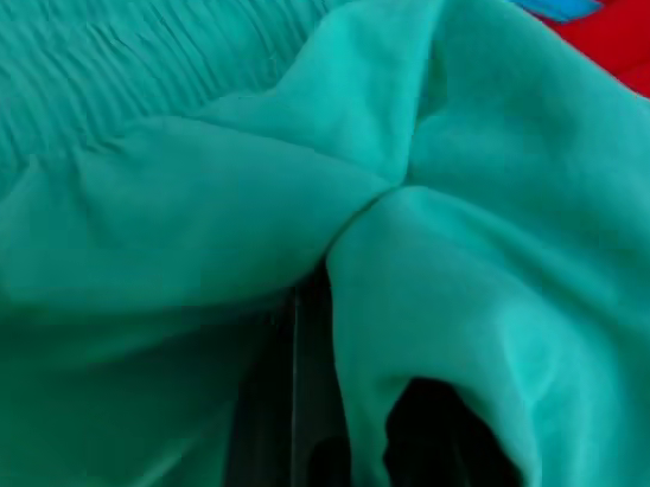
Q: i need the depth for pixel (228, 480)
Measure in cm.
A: 5.5 cm
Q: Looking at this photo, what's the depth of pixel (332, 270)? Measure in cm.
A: 7.1 cm
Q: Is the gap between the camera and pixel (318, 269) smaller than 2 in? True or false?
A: false
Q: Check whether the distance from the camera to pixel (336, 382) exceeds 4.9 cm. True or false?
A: true
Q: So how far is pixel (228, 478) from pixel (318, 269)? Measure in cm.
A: 3.2 cm
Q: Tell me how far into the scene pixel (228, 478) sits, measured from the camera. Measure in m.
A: 0.056 m
